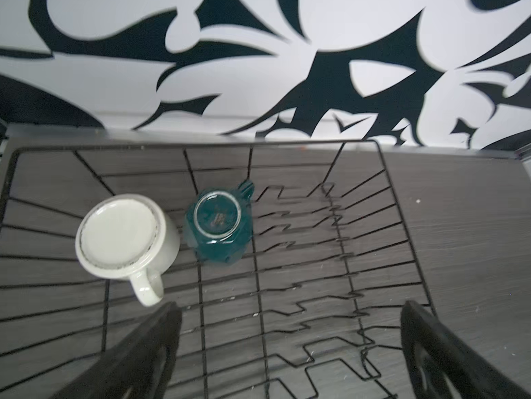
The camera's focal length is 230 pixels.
Would turning the camera right reduce the error in centring the white mug at [122, 234]?

No.

To move the white mug at [122, 234] toward the frame edge it is already nearest, should the wrist yaw left or right?

Right.

